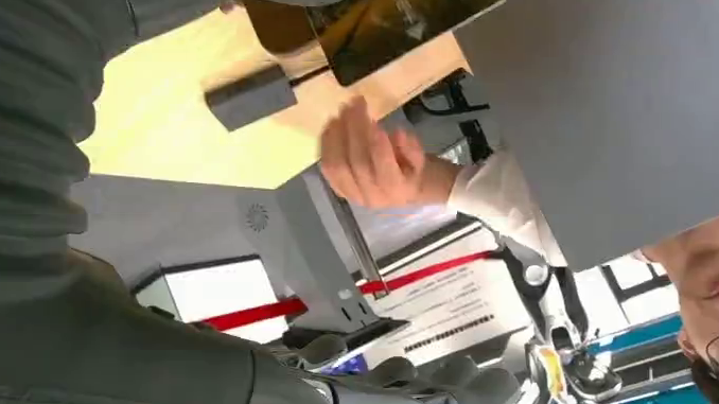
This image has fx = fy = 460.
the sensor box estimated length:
6.8 centimetres
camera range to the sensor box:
38.5 centimetres
